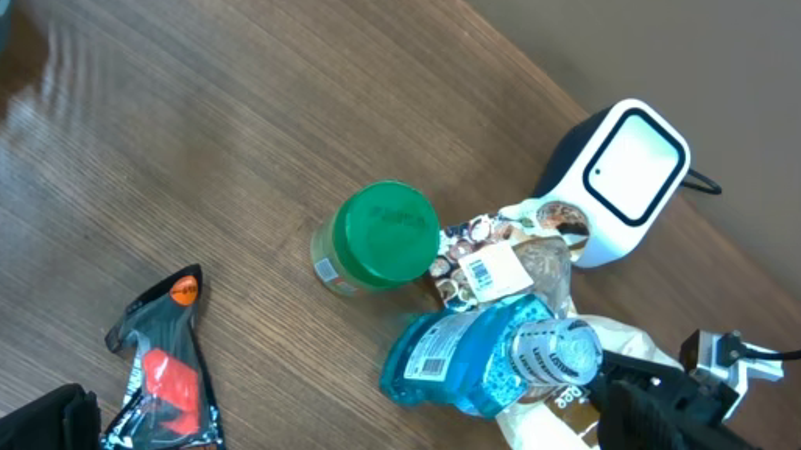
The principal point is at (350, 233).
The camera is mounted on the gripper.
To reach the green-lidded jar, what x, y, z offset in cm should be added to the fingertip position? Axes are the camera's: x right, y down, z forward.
(1.6, -2.6, 21.5)
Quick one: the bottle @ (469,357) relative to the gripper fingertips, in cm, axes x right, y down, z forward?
(6.8, 3.5, 18.4)
